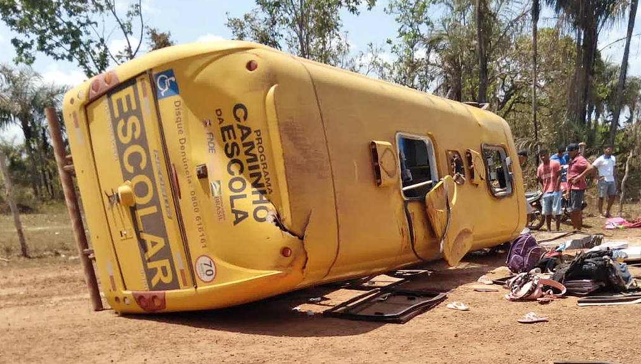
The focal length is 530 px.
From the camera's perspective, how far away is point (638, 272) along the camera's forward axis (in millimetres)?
6150

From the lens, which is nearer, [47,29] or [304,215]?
[304,215]

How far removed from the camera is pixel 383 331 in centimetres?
418

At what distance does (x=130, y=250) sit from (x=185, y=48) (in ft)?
5.79

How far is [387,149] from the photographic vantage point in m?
4.97

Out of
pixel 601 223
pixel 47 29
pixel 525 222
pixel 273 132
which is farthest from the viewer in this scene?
pixel 47 29

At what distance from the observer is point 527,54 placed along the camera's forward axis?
2300cm

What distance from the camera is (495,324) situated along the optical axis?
169 inches

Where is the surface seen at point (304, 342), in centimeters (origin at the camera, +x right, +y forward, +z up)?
(-12, 387, -117)

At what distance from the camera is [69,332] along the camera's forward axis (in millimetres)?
4217

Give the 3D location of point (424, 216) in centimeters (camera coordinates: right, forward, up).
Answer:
(108, 550, -36)

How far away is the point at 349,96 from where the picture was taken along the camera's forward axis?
478 centimetres

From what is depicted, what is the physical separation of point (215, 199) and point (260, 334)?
1101mm

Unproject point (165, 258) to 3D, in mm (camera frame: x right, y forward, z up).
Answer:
(-1272, 4346, -631)

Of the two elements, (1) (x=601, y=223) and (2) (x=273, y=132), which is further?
(1) (x=601, y=223)

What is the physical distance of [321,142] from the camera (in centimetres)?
434

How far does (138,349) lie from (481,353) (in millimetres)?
2354

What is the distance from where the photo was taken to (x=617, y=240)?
29.5 feet

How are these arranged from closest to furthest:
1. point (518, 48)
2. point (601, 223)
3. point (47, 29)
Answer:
point (601, 223) < point (47, 29) < point (518, 48)

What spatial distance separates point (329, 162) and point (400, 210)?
1.11 metres

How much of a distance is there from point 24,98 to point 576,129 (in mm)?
24919

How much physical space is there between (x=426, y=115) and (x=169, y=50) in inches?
114

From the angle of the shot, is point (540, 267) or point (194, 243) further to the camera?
point (540, 267)
